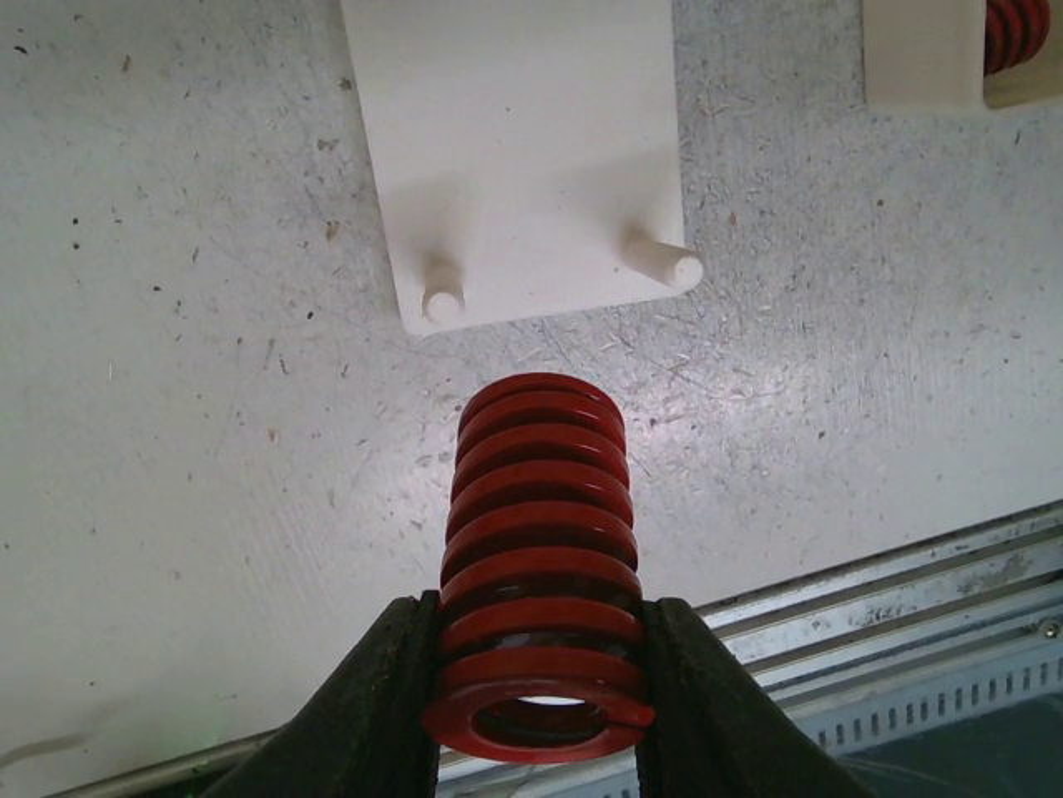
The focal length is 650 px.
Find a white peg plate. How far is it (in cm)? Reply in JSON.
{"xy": [515, 150], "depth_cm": 24.9}
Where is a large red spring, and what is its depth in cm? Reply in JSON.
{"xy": [535, 516], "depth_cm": 9.1}
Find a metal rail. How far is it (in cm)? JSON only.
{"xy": [864, 615], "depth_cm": 35.7}
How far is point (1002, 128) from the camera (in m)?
0.282
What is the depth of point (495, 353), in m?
0.286
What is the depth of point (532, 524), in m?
0.091
